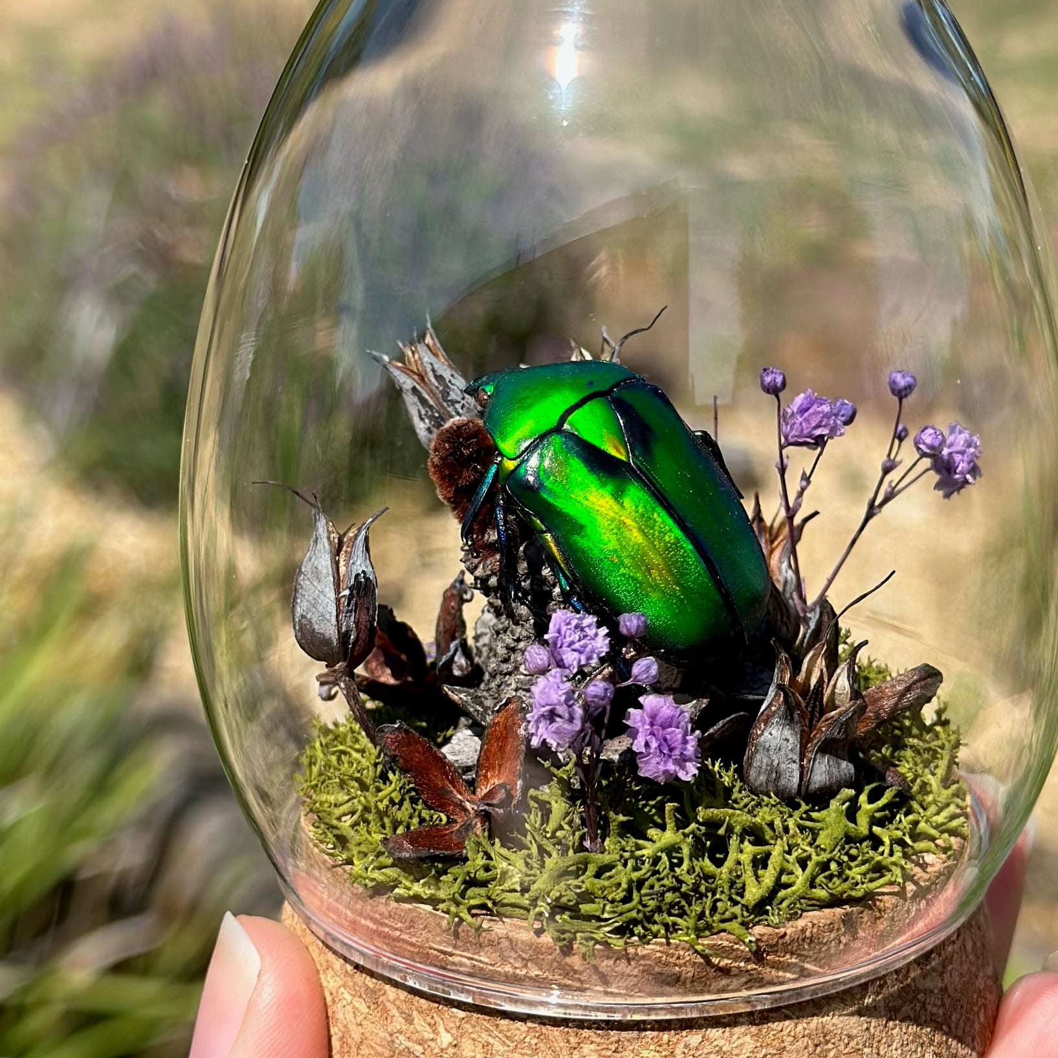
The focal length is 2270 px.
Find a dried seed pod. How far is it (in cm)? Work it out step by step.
Position in the image: (336, 593)
Edge pixels: (318, 501), (334, 664)
Span in the image = √((334 − 318)² + (664 − 501)²) = 164 px
Physical span ≈ 1.4 cm
Depth = focal length × physical span ÷ span in the image = 2270 × 1.4 ÷ 164 = 19.4 cm
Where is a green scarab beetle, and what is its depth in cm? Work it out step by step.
Position in the image: (622, 499)
Edge pixels: (501, 375), (749, 637)
Span in the image = √((749 − 501)² + (637 − 375)²) = 361 px
Physical span ≈ 3.0 cm
Depth = focal length × physical span ÷ span in the image = 2270 × 3.0 ÷ 361 = 18.9 cm
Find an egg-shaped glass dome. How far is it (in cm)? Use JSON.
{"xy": [637, 422], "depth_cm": 19.0}
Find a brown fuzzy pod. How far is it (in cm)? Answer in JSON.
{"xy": [461, 461], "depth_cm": 18.9}
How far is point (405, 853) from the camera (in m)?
0.19
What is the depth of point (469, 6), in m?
0.20
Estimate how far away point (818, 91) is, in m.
0.20
